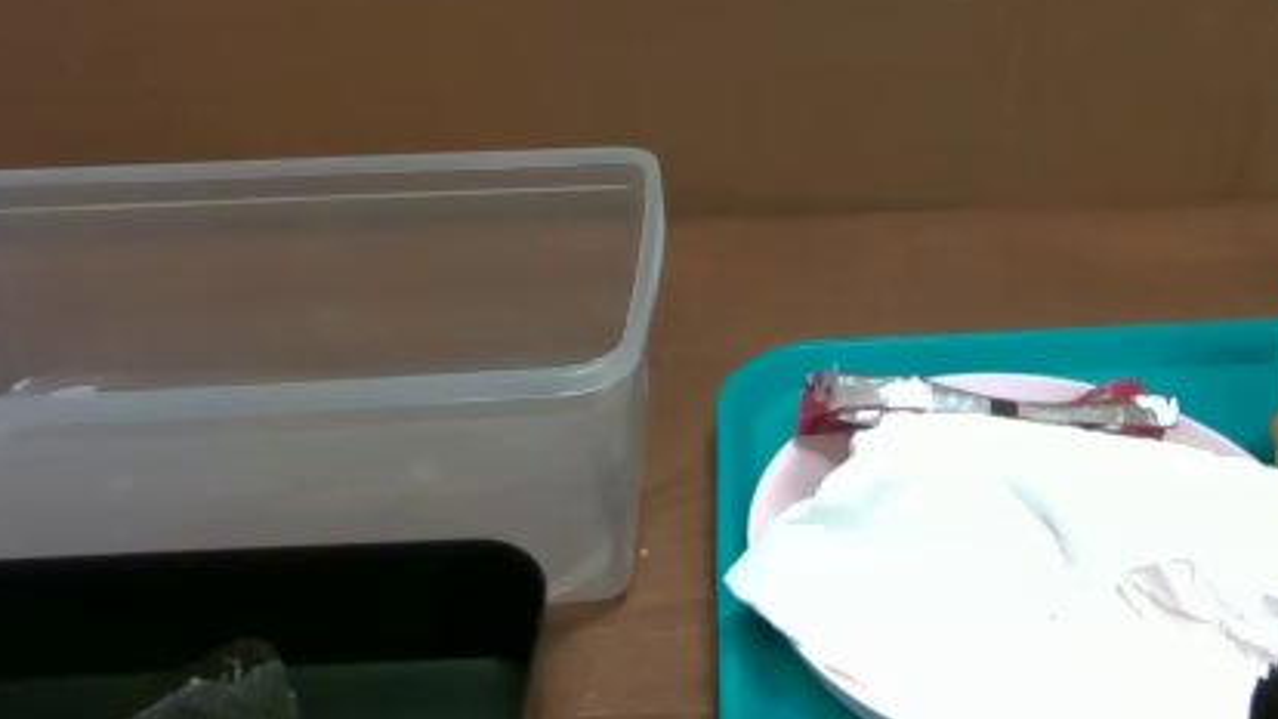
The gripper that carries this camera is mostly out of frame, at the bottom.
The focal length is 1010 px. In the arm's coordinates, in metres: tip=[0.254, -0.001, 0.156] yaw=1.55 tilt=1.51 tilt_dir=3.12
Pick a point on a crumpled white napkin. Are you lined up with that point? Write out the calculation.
Crumpled white napkin: at (1085, 553)
Spot straight below the gripper: below the image
Offset right in the image ≈ 0.090 m
Offset up in the image ≈ 0.160 m
Image right, in the arm's axes = (cos(yaw), sin(yaw)) = (cos(1.55), sin(1.55)) = (0.021, 1.000)
Image up, in the arm's axes = (-sin(yaw), cos(yaw)) = (-1.000, 0.021)
Move = offset right · image right + offset up · image up = 0.090 · (0.021, 1.000) + 0.160 · (-1.000, 0.021) = (-0.158, 0.093) m
Goal = tip + move = (0.254, -0.001) + (-0.158, 0.093) = (0.096, 0.092) m
Distance to move = √((-0.158)² + 0.093²) = 0.183 m
Lined up (within 0.02 m)? 0.183 ≥ 0.02, so no
